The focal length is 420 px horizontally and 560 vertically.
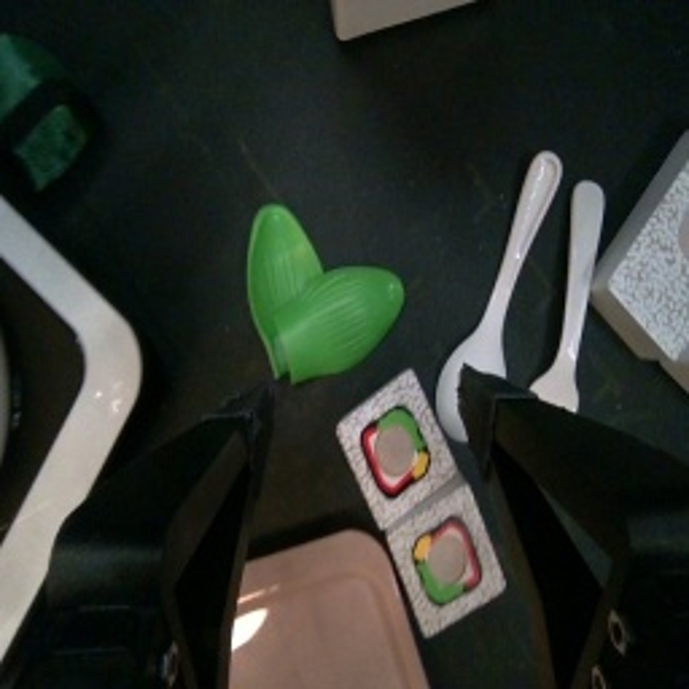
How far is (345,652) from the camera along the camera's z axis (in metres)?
0.20

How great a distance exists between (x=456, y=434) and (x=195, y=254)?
0.14 metres

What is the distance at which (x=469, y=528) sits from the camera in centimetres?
17.3

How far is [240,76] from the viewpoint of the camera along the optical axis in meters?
0.21

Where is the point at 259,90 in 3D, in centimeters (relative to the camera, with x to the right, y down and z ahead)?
(-4.2, -9.5, 20.8)

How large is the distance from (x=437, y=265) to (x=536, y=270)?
47 millimetres

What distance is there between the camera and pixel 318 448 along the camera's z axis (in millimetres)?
200

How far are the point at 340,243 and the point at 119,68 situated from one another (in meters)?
0.13

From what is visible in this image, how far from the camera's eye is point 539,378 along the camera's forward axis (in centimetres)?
19.6

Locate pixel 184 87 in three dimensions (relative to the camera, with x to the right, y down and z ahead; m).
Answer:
(-0.080, -0.096, 0.209)

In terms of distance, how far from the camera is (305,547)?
0.620 feet

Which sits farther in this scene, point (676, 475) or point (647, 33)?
point (647, 33)

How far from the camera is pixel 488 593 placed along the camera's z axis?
173mm

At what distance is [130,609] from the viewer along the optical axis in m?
0.07

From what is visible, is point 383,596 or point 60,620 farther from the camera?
point 383,596

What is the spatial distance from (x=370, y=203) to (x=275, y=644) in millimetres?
163

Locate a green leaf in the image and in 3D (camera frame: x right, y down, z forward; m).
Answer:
[321, 300], at (-0.010, -0.015, 0.189)

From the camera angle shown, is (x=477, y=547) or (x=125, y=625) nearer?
(x=125, y=625)
